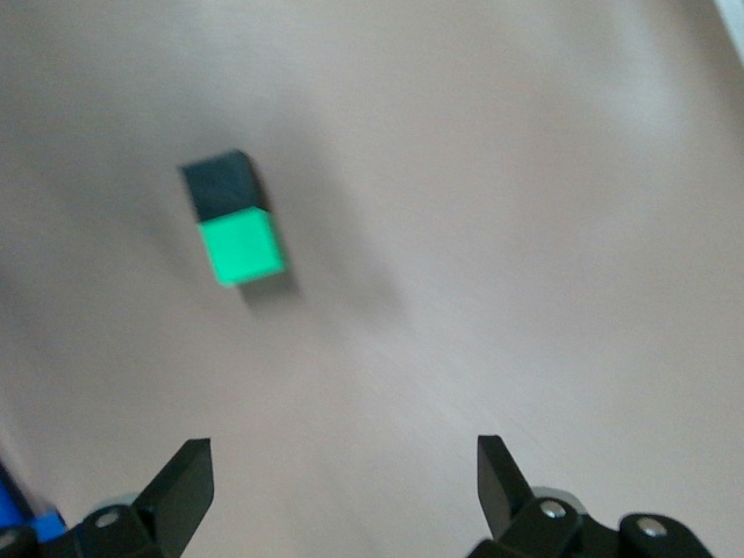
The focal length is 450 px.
**Question:** Before grasping the matte green cube at (241, 243), what lateral and vertical alignment move is needed?
**Answer:** 2.4 in to the left / 2.8 in up

**Question:** Along the tool's pointing axis, how far past the tip is the matte green cube at (241, 243)?
**Answer:** 3.5 in

